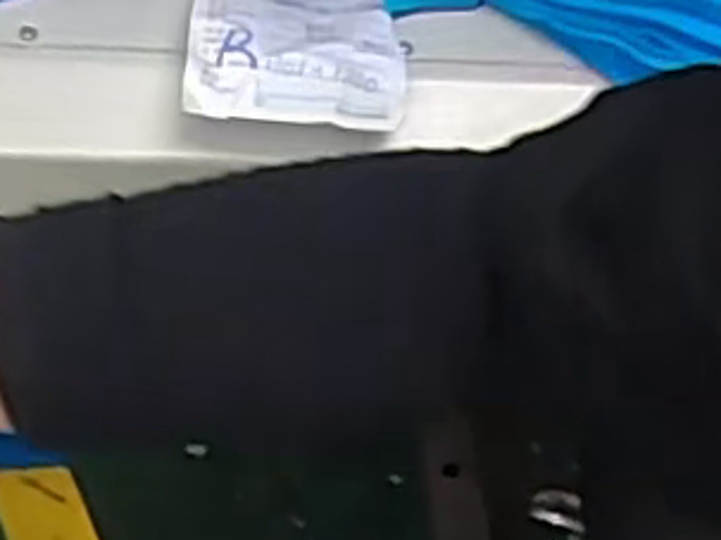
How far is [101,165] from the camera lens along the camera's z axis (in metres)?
0.50

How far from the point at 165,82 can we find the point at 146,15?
0.04 metres

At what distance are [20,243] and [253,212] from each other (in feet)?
0.24

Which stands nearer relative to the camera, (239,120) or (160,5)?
(239,120)

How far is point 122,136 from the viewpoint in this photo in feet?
1.62

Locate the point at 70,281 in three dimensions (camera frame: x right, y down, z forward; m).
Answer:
(-0.091, 0.004, 0.437)

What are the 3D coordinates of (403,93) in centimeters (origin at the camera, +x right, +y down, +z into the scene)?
(1.5, -6.1, 48.6)

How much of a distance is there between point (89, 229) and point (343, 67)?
0.11 m

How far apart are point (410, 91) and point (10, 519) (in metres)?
0.31

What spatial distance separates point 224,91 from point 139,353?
0.10m

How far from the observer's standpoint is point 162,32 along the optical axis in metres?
0.51

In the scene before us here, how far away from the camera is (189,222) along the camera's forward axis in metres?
0.45

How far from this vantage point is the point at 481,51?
0.53 meters

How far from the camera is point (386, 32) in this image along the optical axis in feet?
1.71

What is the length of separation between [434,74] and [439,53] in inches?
0.43

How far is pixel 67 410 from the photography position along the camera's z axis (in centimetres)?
44.1

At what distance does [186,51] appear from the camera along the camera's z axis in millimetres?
502

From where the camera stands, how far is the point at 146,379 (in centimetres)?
43.8

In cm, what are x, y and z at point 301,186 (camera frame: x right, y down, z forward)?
(-1.9, -2.7, 44.7)
